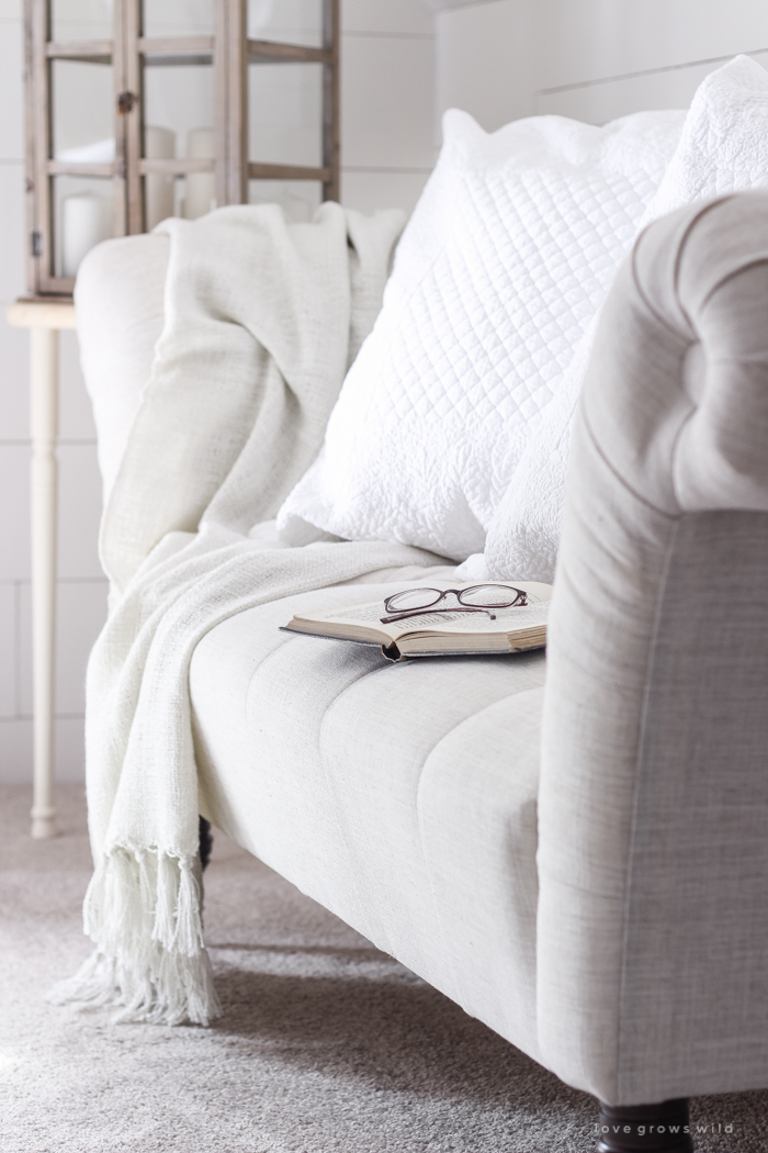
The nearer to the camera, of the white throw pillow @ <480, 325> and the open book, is the open book.
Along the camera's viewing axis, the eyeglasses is 1.68 m out.
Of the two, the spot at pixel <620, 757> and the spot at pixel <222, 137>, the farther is the spot at pixel <222, 137>.
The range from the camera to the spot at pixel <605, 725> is 1.26 m.
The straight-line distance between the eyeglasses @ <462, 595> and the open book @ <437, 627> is 0.13 m.
